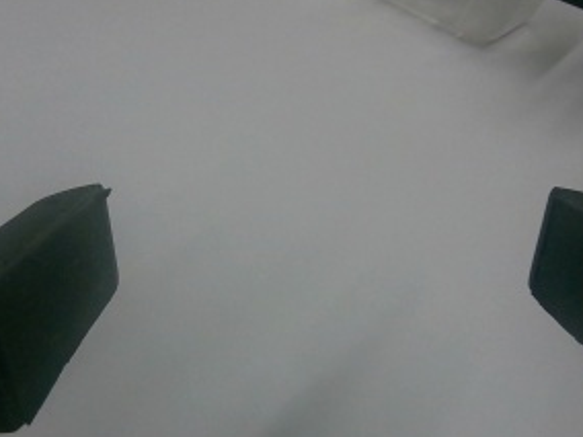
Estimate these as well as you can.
Q1. When you look at this photo, can you tell me which of the two, point (91, 306) or point (458, 144), is positioned farther away from the camera that took it?
A1. Point (458, 144)

Q2. So is point (208, 11) further from the camera than 20 cm, would you say? (Y/N)
A2. Y

Q3. ok so point (477, 148) and point (185, 310), which one is further away from the camera in this shot
A3. Point (477, 148)

Q4. distance from camera to point (29, 259)?
A4. 6.4 cm

Q5. please estimate depth for point (333, 103)
A5. 29.9 cm

Q6. How distant is point (185, 310) from point (29, 259)?
A6. 11.7 cm

